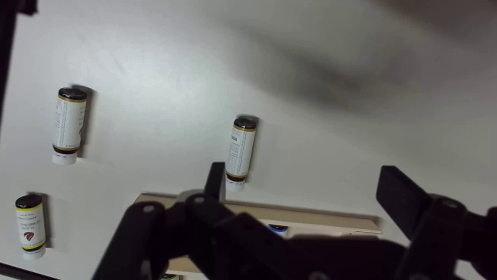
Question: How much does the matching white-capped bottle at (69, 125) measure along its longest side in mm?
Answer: 80 mm.

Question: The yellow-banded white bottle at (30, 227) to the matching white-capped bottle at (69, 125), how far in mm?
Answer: About 140 mm, straight-line.

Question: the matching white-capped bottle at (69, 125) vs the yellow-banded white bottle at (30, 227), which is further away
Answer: The yellow-banded white bottle, by depth.

